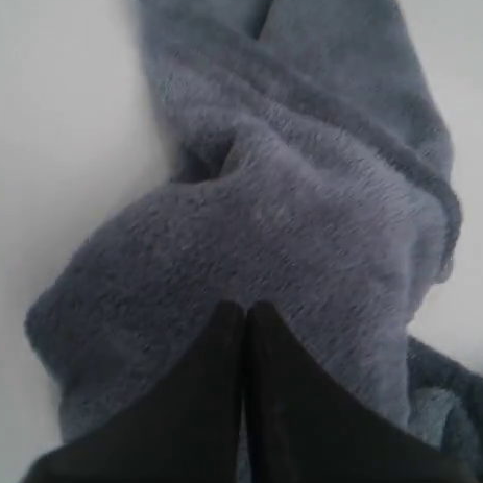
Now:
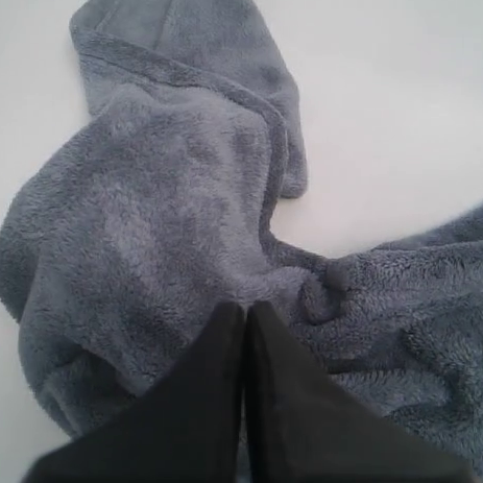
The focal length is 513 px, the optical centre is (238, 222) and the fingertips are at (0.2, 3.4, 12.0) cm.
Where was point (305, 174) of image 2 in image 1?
[454, 260]
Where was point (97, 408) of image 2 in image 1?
out of view
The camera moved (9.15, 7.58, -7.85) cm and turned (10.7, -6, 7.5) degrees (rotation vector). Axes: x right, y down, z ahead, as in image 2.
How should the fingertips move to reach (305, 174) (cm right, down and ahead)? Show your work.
In image 1: (454, 260)
Lens distortion: small
Without the rotation = (454, 260) rotated by (-10.7, 6, -7.5) degrees = (538, 328)
Parallax in x = 538 - 305 = 233 px
Pixels from centre = 538 - 238 = 300 px
Depth = (focal length * move right - pixels from centre * move ahead) / parallax = (513 * 9.15 - 300 * (-7.85)) / 233 = (4693.95 - (-2355)) / 233 = 7048.95 / 233 = 30.3 cm
Right of the camera = (x - centre x) * depth / focal length = (305 - 238) * 30.3 / 513 = 4.0 cm
Down from the camera = (y - centre y) * depth / focal length = (174 - 222) * 30.3 / 513 = -2.8 cm
From the fingertips = (right, down, depth) - fingertips = (4.0, -2.8, 30.3) - (0.2, 3.4, 12.0) = (3.8, -6.2, 18.3) cm
Between the fingers? no
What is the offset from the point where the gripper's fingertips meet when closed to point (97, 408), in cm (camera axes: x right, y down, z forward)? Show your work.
In image 1: out of view, so can't triangulate
Estimated depth ≈ 26.3 cm
Right of the camera = (x - centre x) * depth / focal length = (97 - 238) * 26.3 / 513 = -7.2 cm
Down from the camera = (y - centre y) * depth / focal length = (408 - 222) * 26.3 / 513 = 9.5 cm
From the fingertips = (right, down, depth) - fingertips = (-7.2, 9.5, 26.3) - (0.2, 3.4, 12.0) = (-7.4, 6.1, 14.3) cm
Between the fingers? no
